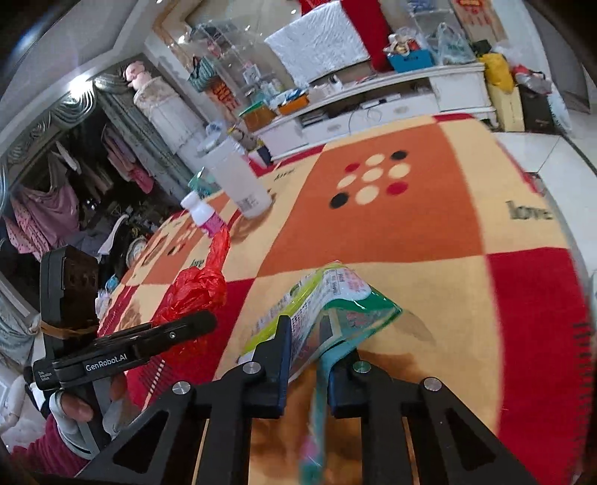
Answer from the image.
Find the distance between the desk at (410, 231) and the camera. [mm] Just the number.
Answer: 210
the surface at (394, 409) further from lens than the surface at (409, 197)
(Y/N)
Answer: N
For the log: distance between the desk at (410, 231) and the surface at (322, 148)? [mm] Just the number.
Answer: 373
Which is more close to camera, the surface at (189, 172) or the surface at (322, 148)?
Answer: surface at (322, 148)
